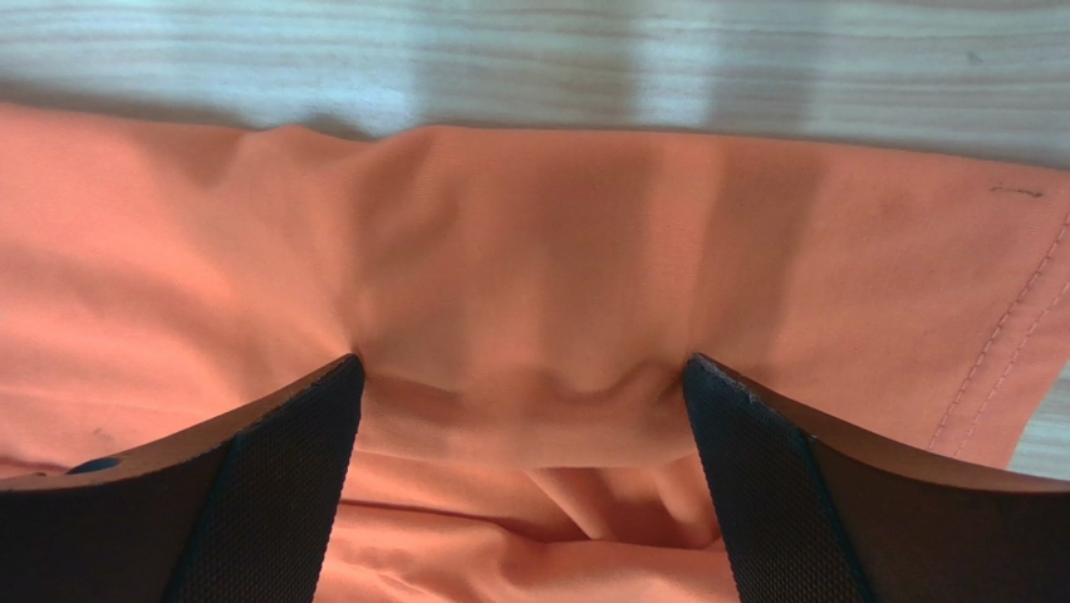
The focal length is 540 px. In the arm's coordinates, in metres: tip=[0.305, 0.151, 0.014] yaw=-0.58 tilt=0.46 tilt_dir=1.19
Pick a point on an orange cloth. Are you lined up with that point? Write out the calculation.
Orange cloth: at (525, 264)
Spot straight below the gripper: (525, 361)
Offset right in the image: about -0.001 m
Offset up in the image: about 0.028 m
Image right, in the arm's axes = (cos(yaw), sin(yaw)) = (cos(-0.58), sin(-0.58)) = (0.836, -0.548)
Image up, in the arm's axes = (-sin(yaw), cos(yaw)) = (0.548, 0.836)
Move = offset right * image right + offset up * image up = -0.001 * (0.836, -0.548) + 0.028 * (0.548, 0.836) = (0.015, 0.024) m
Target = tip + move = (0.305, 0.151) + (0.015, 0.024) = (0.320, 0.175) m
Length of the move = sqrt(0.015^2 + 0.024^2) = 0.028 m
Lined up (within 0.02 m)? 0.028 >= 0.02, so no
